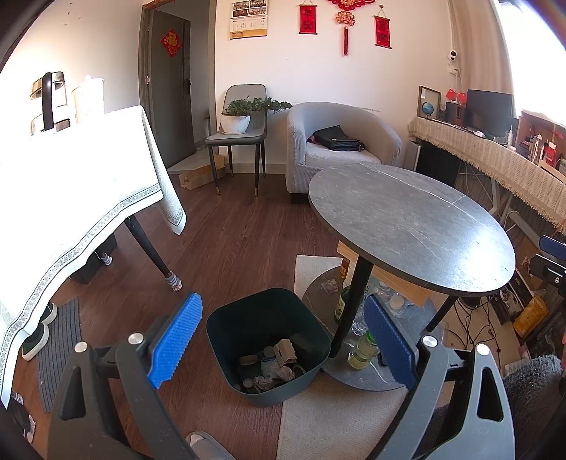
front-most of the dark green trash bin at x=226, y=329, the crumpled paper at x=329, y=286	the dark green trash bin
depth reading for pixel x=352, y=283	35 cm
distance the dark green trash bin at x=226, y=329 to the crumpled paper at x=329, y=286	37 cm
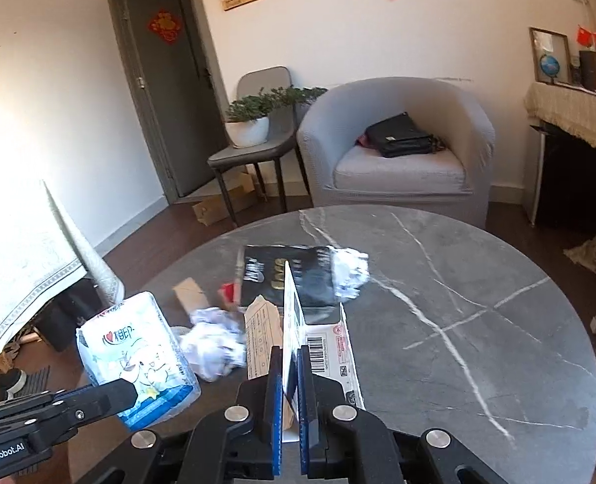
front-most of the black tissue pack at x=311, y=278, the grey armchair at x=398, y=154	the black tissue pack
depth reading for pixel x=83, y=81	155 cm
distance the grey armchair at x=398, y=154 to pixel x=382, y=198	23 cm
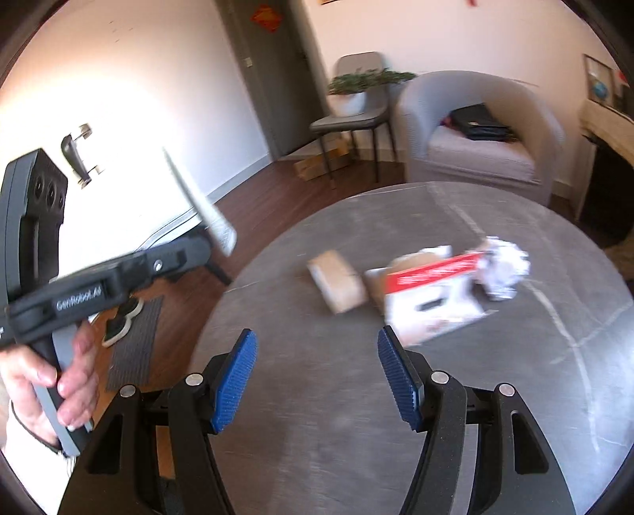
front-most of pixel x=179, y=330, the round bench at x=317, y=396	the round bench at x=317, y=396
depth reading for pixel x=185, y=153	162 cm
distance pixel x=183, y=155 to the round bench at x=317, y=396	207 cm
